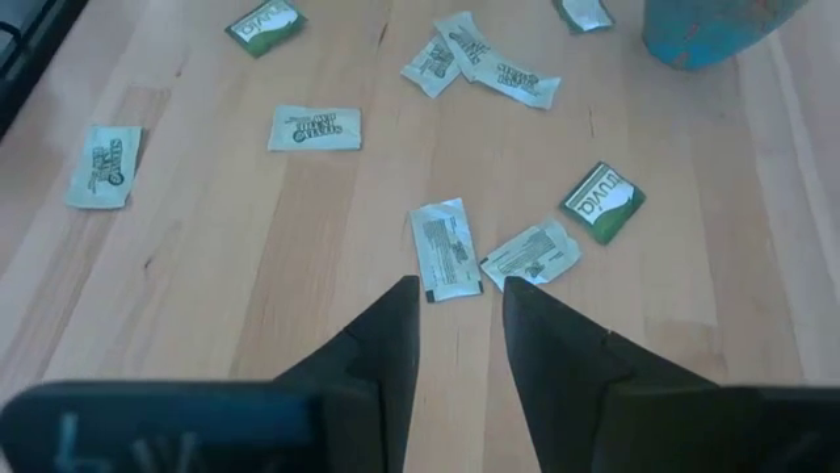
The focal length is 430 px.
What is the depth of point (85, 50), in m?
0.311
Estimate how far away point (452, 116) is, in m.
0.308
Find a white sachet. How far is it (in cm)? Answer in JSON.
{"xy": [442, 247], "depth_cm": 26.6}
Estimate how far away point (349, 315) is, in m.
0.247
